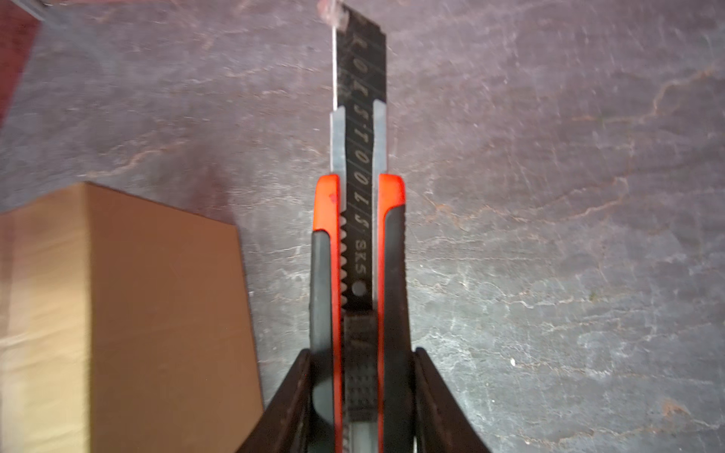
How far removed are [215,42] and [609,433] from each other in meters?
0.647

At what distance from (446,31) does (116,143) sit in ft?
1.658

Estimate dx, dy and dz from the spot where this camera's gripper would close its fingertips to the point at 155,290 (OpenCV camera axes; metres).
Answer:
(-0.156, 0.001, 0.104)

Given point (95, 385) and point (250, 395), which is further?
point (250, 395)

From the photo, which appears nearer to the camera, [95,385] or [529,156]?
[95,385]

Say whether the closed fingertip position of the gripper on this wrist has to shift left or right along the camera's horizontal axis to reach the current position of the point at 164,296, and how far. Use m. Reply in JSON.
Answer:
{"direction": "left", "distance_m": 0.154}

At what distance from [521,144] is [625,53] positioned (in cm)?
15.0

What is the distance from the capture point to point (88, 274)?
6.24 inches

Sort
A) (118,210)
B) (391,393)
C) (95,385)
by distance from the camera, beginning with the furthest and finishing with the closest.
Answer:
(118,210) → (95,385) → (391,393)

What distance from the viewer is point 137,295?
0.183 meters

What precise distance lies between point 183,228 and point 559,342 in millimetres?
379

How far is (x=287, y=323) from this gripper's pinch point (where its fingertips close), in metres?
0.227

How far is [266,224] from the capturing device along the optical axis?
1.066ft

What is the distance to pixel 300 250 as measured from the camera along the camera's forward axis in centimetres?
31.1

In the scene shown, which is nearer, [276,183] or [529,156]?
[529,156]

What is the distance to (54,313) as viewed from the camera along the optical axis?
15.6cm

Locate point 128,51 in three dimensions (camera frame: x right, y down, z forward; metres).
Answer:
(-0.383, -0.263, 0.426)

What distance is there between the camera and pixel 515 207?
0.277 metres

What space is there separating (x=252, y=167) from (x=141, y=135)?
0.654ft

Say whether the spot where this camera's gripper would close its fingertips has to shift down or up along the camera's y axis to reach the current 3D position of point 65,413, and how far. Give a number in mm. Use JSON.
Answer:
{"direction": "down", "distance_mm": 51}

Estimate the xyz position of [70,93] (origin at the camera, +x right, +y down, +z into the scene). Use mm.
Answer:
(-487, -200, 432)

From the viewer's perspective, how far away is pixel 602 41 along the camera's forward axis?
29.3cm

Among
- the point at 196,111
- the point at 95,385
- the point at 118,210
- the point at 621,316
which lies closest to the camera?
the point at 95,385

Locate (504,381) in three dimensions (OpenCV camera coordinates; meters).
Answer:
(0.144, 0.148, 0.250)

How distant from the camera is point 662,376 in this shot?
9.05 inches

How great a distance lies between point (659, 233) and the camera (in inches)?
9.83

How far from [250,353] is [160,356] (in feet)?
0.365
